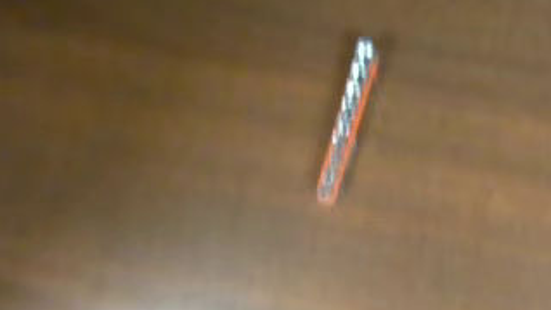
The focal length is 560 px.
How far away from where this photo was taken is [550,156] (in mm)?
374

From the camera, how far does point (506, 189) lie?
0.38 metres

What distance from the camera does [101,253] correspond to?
1.574 feet

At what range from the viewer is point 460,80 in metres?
0.40

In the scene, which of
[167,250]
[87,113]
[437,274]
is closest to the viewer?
[437,274]

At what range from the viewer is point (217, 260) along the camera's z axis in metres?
0.45

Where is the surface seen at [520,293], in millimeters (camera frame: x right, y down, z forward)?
(170, 97, 370)

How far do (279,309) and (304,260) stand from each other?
1.61 inches

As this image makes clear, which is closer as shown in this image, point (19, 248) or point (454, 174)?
point (454, 174)

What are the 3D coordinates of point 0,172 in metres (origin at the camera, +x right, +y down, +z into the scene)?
(-0.233, 0.015, 0.522)

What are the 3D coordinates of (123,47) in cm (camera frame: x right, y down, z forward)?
(-12.5, -9.0, 49.9)

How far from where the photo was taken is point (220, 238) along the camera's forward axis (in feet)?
1.47

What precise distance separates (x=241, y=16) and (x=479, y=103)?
202mm

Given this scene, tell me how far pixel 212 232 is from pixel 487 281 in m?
0.21

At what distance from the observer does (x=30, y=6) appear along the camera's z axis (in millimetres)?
536

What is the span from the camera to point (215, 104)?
0.46 metres

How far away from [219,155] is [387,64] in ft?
0.49

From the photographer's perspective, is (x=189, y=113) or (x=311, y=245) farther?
(x=189, y=113)

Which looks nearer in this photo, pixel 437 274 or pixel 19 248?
pixel 437 274

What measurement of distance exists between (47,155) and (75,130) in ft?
0.11

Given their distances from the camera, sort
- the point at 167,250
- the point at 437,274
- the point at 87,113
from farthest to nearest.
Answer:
the point at 87,113
the point at 167,250
the point at 437,274

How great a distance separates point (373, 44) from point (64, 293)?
321mm

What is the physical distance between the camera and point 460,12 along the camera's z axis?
40.9 centimetres
